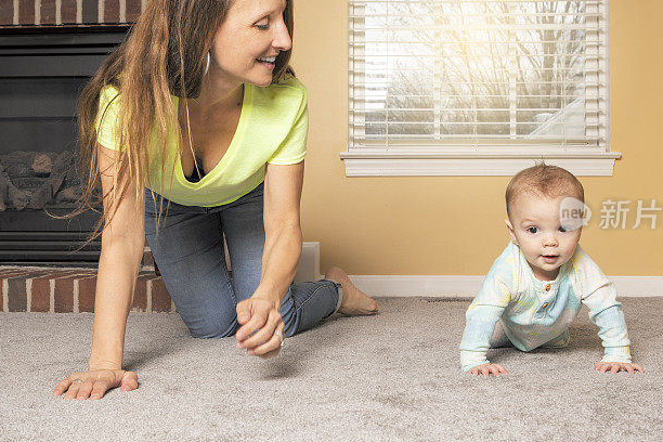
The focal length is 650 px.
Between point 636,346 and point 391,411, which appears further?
point 636,346

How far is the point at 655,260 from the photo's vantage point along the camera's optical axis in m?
2.52

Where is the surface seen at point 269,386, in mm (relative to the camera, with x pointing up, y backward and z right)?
(-309, -1227, -116)

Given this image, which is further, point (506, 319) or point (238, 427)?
point (506, 319)

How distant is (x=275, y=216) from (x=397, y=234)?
49.1 inches

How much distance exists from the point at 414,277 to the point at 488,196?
43 cm

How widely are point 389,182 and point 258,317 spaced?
158 centimetres

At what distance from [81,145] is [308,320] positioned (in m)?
0.73

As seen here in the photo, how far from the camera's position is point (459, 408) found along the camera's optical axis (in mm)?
1066

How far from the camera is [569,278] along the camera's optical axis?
4.38 feet

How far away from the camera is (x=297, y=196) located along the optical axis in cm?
143

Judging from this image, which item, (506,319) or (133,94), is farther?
(506,319)

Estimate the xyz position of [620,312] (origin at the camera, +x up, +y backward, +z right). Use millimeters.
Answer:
(-187, -1302, 590)

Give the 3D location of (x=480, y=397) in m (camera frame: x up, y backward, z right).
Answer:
(-0.31, -1.13, 0.26)

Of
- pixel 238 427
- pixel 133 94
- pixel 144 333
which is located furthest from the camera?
pixel 144 333

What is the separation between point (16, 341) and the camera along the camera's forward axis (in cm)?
169

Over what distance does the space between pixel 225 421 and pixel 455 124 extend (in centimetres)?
186

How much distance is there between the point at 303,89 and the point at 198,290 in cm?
58

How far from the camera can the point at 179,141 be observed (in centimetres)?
130

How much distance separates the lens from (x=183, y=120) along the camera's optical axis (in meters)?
1.34

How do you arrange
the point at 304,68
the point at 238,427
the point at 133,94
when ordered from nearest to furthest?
the point at 238,427
the point at 133,94
the point at 304,68

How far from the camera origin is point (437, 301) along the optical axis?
2.36m

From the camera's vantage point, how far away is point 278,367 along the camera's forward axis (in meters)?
1.37
